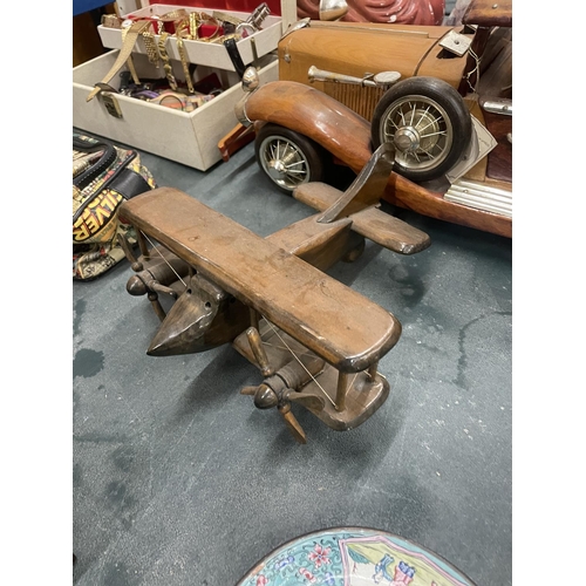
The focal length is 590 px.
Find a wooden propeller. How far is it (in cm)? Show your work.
Location: (278, 389)
Edge pixels: (246, 331), (306, 442)
Span in pixels = sqrt((306 - 246)^2 + (442 - 331)^2) = 126 px
Actual span: about 13.5 cm
Distance = focal length * actual span / span in pixels = 590 * 13.5 / 126 = 63.2 cm
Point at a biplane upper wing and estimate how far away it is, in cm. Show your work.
Location: (268, 279)
Edge pixels: (135, 197), (386, 352)
Span in pixels = sqrt((386 - 135)^2 + (352 - 197)^2) = 295 px
Actual span: about 32.3 cm
Distance = focal length * actual span / span in pixels = 590 * 32.3 / 295 = 64.6 cm
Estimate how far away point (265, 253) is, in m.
0.69
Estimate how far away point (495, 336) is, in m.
0.88
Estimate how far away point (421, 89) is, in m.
0.85
